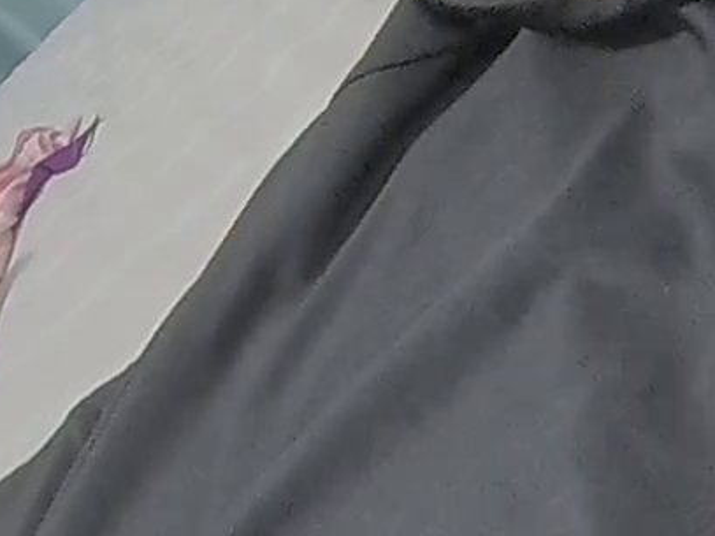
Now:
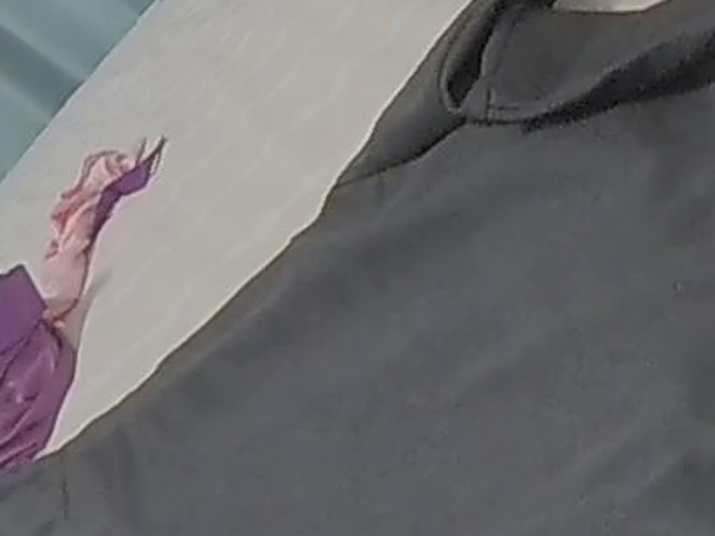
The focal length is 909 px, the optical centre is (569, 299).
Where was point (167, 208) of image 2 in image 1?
[96, 189]
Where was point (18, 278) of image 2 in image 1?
out of view
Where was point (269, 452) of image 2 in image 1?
[164, 453]
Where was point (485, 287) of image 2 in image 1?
[388, 298]
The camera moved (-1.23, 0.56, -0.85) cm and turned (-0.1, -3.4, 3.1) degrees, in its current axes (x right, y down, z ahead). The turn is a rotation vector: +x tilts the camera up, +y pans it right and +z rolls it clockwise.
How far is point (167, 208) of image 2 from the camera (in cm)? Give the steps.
In image 1: (96, 189)
Lens distortion: too large to triangulate
Estimated depth ≈ 59.4 cm
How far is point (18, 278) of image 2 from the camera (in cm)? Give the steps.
In image 1: out of view, so can't triangulate
Estimated depth ≈ 57.4 cm
